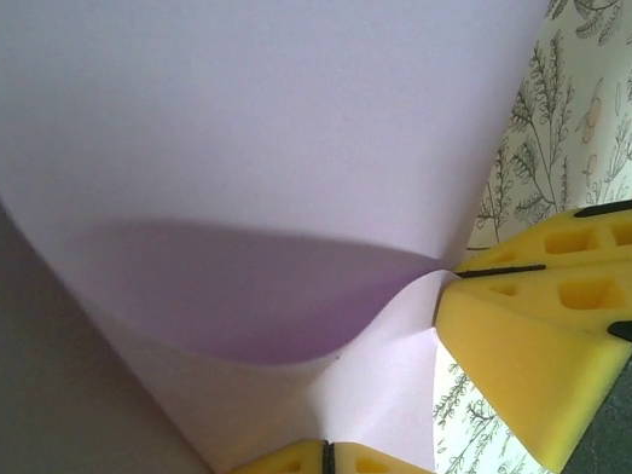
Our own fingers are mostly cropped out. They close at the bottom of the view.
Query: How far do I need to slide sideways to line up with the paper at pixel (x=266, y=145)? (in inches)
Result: Best guess: 0.4 inches left.
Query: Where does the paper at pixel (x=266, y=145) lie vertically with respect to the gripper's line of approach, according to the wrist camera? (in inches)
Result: Move 2.4 inches up.
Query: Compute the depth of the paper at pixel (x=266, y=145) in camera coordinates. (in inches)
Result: About 2.5 inches from the camera.
